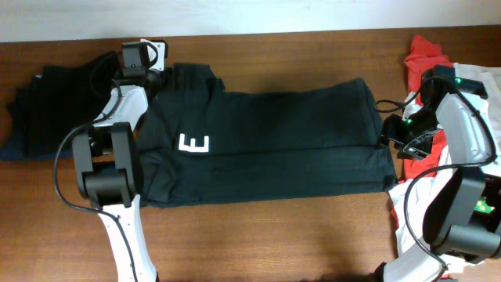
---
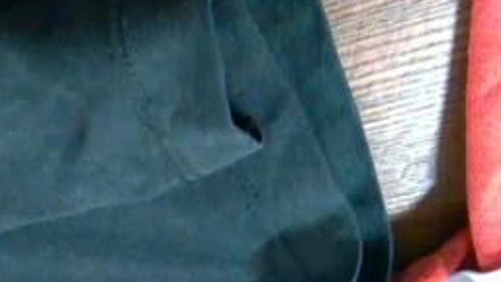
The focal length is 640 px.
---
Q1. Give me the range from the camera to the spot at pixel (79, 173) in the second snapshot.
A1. The spot at pixel (79, 173) in the second snapshot is at a depth of 17.6 cm.

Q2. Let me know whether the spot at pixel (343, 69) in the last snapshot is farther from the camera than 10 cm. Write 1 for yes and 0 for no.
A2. 1

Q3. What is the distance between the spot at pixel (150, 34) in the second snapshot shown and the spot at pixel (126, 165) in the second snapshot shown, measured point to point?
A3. As the crow flies, the spot at pixel (150, 34) in the second snapshot shown to the spot at pixel (126, 165) in the second snapshot shown is 4.0 cm.

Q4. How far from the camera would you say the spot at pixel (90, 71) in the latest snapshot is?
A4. Relative to the camera, the spot at pixel (90, 71) in the latest snapshot sits at a depth of 15.9 cm.

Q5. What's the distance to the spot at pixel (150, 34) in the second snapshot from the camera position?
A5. The estimated depth of the spot at pixel (150, 34) in the second snapshot from the camera is 15.4 cm.

